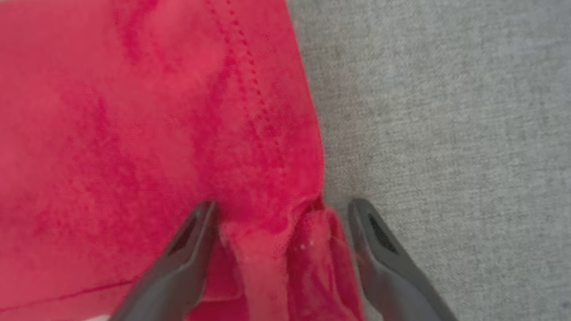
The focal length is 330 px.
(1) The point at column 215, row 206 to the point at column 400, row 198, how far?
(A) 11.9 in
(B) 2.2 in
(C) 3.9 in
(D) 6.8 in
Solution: (B) 2.2 in
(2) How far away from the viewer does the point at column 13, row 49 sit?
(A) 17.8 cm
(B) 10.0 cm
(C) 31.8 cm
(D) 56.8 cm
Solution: (B) 10.0 cm
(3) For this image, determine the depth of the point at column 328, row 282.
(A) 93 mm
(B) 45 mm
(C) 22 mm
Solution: (A) 93 mm
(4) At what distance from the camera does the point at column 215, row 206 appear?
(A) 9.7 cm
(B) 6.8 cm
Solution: (A) 9.7 cm
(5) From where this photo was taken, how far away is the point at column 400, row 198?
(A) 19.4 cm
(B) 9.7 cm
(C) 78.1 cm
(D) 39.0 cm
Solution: (B) 9.7 cm
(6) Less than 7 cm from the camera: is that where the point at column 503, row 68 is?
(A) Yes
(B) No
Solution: (B) No
